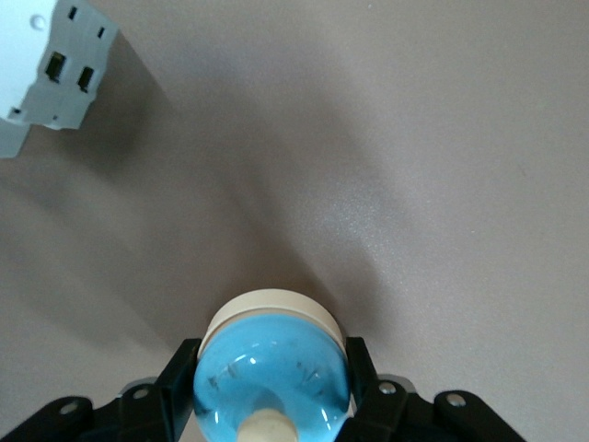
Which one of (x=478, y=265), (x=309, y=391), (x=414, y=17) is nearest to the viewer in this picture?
(x=309, y=391)

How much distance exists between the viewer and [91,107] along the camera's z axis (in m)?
0.14

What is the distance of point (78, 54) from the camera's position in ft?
0.38

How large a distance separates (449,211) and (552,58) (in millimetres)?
73

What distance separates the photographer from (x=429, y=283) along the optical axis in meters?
0.16

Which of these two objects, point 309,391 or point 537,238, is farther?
point 537,238

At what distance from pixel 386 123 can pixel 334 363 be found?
3.70 inches

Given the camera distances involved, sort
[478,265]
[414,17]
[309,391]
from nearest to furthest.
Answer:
[309,391] → [414,17] → [478,265]

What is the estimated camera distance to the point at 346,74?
5.48 inches

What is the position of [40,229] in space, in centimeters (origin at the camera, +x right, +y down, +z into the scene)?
(-10.5, 0.3, 14.4)

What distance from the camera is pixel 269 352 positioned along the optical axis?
0.387ft

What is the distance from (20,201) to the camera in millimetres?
142

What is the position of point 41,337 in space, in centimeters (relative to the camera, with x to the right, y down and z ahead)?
(-11.1, 5.0, 15.3)

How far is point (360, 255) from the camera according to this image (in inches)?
6.04

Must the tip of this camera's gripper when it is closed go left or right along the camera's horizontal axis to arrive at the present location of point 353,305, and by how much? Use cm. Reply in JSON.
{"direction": "right", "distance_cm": 3.6}

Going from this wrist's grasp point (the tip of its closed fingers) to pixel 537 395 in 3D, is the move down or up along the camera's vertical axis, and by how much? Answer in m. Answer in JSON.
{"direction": "down", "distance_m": 0.024}

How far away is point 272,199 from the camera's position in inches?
5.79

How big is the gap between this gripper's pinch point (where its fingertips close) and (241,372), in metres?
0.05

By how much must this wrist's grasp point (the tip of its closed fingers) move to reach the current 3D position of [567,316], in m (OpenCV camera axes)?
(0.137, -0.016, 0.000)

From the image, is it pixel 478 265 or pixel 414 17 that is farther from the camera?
pixel 478 265

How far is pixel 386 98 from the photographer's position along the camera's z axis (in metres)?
0.14

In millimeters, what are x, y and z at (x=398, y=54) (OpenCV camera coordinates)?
(40, -66, 139)

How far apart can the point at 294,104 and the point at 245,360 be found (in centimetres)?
9.6

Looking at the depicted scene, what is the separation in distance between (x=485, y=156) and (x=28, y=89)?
0.541ft

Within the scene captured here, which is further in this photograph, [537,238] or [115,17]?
[537,238]

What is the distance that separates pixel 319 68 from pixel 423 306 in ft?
0.36

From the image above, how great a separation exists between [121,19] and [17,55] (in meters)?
0.04
